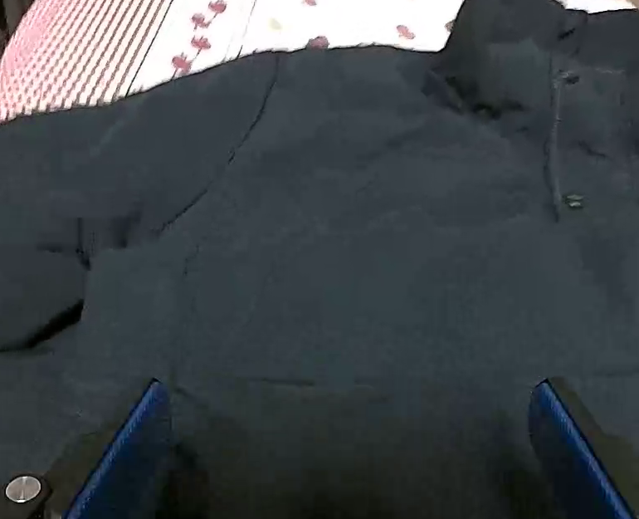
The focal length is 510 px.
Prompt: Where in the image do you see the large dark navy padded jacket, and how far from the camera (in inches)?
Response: (426,226), 9.4 inches

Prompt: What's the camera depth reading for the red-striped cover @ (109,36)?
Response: The range from the camera to the red-striped cover @ (109,36) is 14.9 inches.

